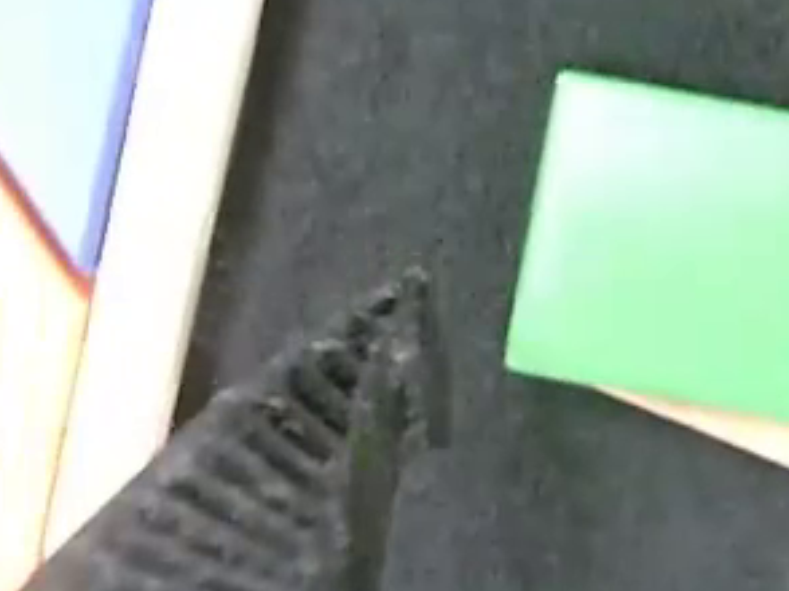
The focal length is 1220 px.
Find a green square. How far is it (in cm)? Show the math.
Pixel: (682, 237)
Endpoints: (654, 395), (709, 96)
Size in pixels = √((709 - 654)² + (395 - 96)²) = 304 px
Actual size ≈ 3.4 cm
Depth = focal length · actual size / size in pixels = 1220 · 3.4 / 304 = 13.6 cm
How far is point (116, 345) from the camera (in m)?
0.14
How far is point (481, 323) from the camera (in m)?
0.15
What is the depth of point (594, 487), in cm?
15.7
